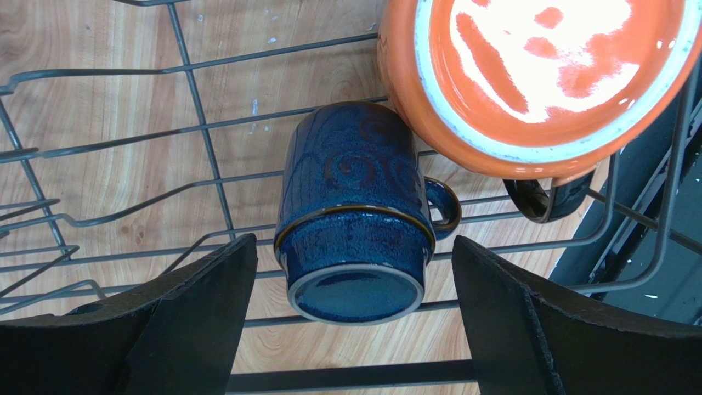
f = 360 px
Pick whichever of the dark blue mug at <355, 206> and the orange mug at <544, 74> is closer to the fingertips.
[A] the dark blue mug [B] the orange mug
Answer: [A]
